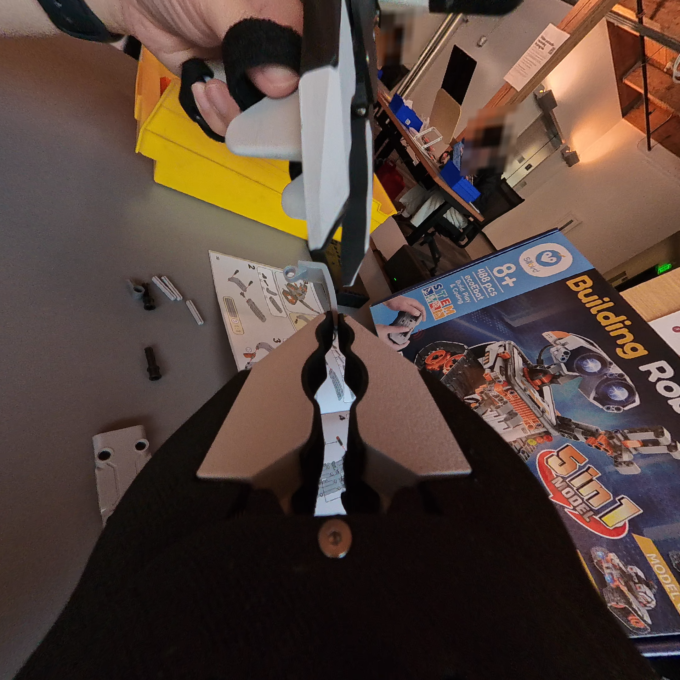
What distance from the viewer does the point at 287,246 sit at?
37.3 centimetres

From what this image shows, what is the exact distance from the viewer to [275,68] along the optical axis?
117 millimetres

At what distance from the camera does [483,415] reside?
0.838ft

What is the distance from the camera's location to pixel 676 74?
3427 mm

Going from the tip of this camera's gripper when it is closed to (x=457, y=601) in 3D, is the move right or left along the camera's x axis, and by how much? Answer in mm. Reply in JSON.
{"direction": "right", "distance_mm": 19}

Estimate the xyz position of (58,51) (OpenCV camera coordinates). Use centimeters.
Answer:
(-30.2, -30.9, 30.6)

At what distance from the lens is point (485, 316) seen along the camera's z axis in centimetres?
29.7

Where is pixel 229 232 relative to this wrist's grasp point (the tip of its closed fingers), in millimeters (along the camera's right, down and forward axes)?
(-122, -107, 166)

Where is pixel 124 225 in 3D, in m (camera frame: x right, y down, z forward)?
(-0.183, -0.097, 0.242)

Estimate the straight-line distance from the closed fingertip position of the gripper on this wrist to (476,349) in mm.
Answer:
193

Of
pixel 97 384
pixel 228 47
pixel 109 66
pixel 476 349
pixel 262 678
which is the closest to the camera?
pixel 262 678

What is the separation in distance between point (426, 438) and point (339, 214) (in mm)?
92

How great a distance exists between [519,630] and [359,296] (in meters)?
0.35

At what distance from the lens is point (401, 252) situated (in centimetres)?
49.8

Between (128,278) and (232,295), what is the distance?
7.9cm

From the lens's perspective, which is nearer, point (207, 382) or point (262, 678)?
point (262, 678)

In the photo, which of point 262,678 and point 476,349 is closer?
point 262,678

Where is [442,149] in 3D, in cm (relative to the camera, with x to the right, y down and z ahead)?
(78.5, -145.0, 217.7)

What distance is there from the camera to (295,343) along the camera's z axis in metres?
0.11

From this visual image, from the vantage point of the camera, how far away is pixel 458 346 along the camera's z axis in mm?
294

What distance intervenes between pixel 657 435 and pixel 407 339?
20.4 centimetres

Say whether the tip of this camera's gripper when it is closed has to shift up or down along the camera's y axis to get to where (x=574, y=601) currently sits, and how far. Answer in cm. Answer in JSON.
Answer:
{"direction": "down", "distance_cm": 5.5}

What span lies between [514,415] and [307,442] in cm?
24.0

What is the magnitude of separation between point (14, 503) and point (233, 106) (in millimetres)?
223

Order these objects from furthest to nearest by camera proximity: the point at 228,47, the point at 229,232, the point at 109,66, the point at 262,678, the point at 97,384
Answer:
the point at 109,66 → the point at 229,232 → the point at 97,384 → the point at 228,47 → the point at 262,678

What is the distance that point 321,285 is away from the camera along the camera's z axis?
0.38 meters

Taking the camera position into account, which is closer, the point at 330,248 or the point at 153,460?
the point at 153,460
